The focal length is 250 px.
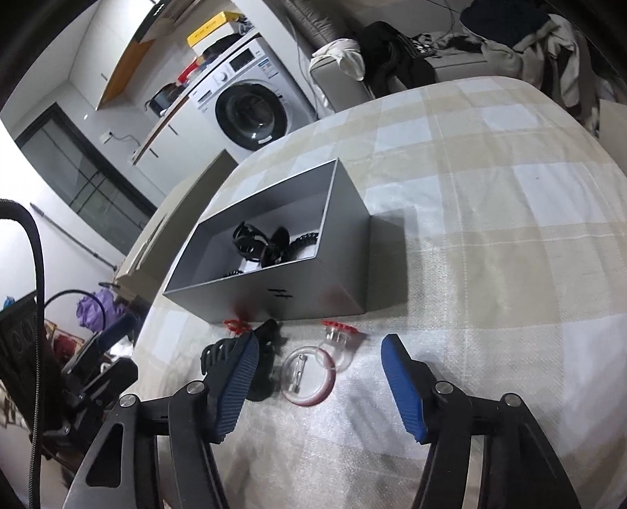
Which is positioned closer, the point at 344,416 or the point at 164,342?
the point at 344,416

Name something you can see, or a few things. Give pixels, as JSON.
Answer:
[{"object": "clear round badge", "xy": [308, 376]}]

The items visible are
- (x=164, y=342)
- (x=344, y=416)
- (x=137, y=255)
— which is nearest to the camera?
(x=344, y=416)

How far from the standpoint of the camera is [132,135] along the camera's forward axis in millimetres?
1818

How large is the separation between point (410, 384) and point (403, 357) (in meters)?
0.016

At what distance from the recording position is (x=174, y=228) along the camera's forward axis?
51.9 centimetres

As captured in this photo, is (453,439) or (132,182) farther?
(132,182)

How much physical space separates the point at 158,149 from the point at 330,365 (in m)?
2.282

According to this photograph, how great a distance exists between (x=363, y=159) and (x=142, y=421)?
1.044ft

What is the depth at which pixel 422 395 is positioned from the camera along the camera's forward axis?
6.6 cm

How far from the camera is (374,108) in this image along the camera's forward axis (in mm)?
392

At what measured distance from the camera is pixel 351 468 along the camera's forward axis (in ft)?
0.330

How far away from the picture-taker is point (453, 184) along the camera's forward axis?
189 millimetres

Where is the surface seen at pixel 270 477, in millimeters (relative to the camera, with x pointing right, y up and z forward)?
(-31, -149, 115)

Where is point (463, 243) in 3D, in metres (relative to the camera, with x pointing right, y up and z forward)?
(0.105, 0.009, 0.152)

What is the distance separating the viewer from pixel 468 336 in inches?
4.56

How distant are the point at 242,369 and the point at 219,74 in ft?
5.063

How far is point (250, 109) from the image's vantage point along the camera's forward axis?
130.9cm
